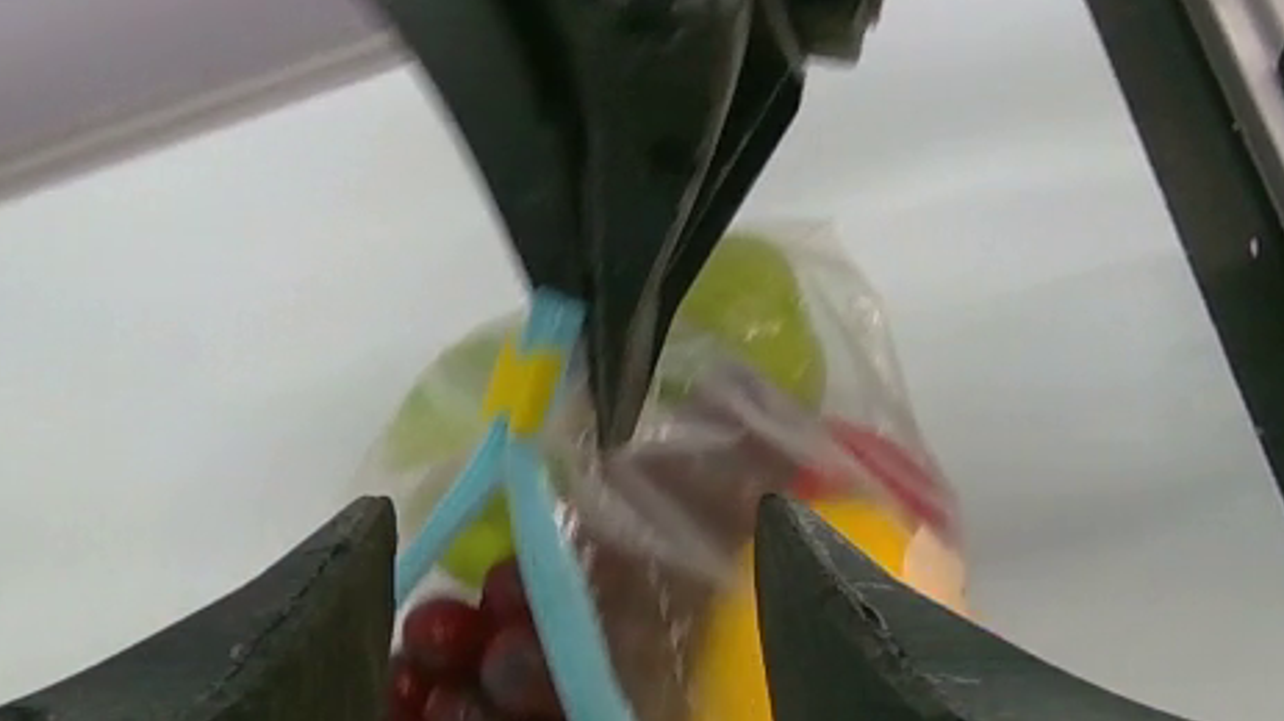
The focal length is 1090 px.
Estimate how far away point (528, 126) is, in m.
0.161
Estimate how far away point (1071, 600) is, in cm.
37.2
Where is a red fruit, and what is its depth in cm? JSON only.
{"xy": [445, 636], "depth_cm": 26.9}
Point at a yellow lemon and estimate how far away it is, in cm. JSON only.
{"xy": [727, 700], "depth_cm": 24.1}
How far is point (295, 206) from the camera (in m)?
0.534
